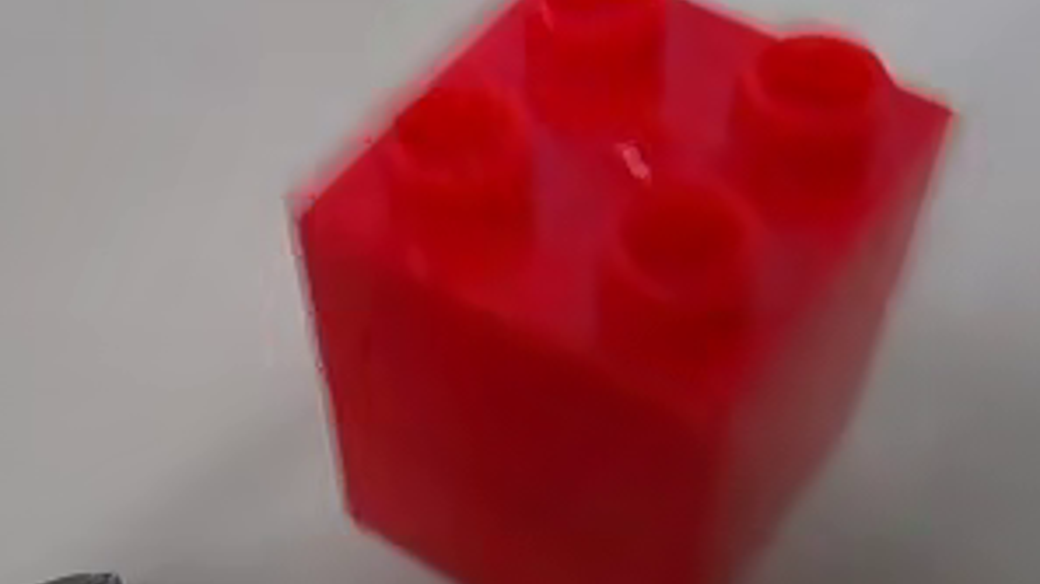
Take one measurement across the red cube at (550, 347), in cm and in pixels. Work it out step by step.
Physical size ≈ 4.6 cm
Edges: (419, 557), (751, 26)
Apparent size = √((751 - 419)² + (557 - 26)²) = 626 px
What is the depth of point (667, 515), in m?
0.085
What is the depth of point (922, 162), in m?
0.093
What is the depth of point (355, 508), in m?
0.110
